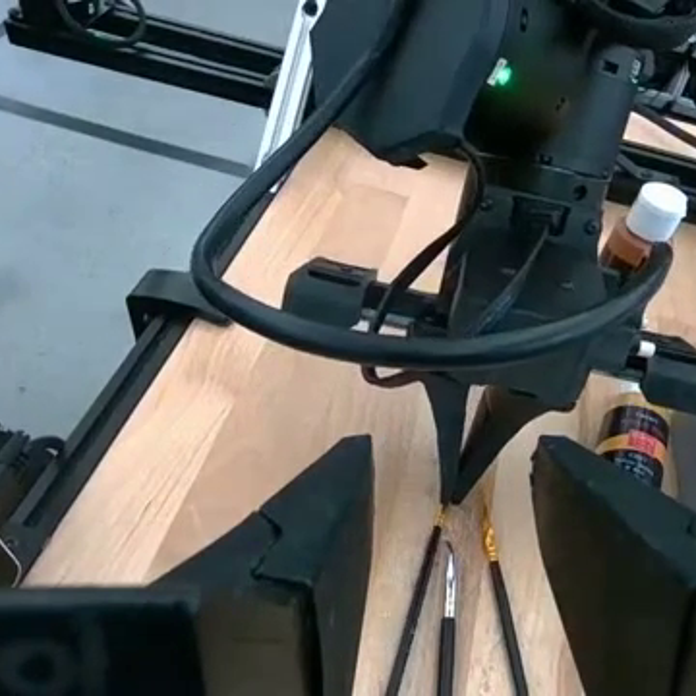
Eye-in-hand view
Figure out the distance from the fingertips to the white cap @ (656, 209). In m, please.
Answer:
The white cap @ (656, 209) is 0.278 metres away.
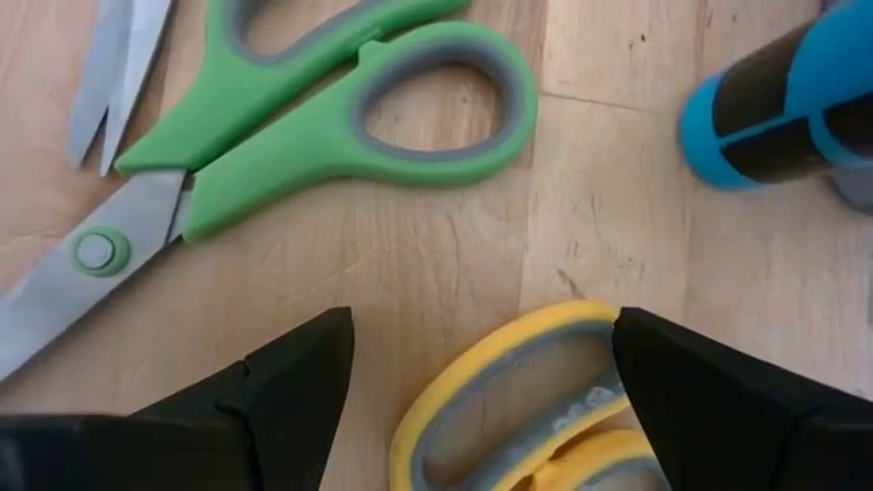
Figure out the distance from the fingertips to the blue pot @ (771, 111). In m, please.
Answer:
The blue pot @ (771, 111) is 0.079 metres away.
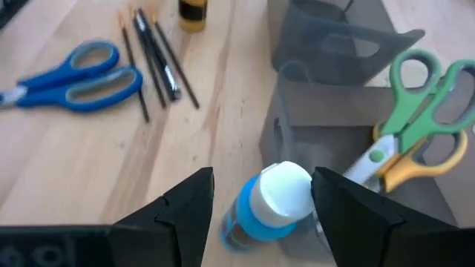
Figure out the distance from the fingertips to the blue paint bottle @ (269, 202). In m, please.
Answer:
The blue paint bottle @ (269, 202) is 0.012 metres away.
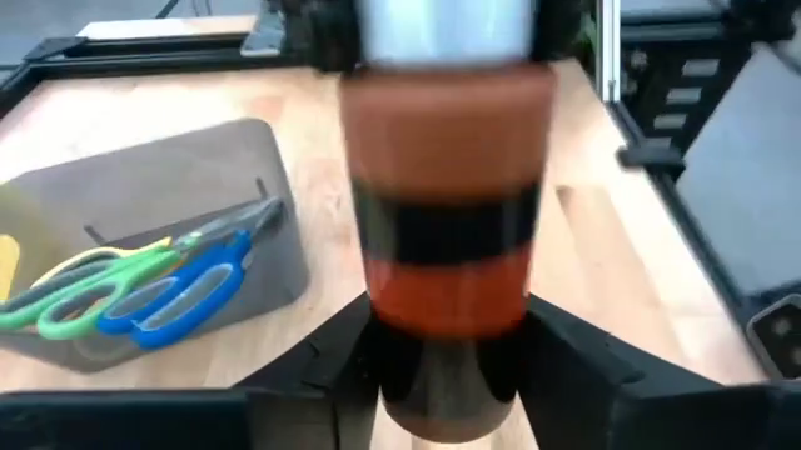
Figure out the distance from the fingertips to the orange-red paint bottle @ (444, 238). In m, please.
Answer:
The orange-red paint bottle @ (444, 238) is 0.046 metres away.
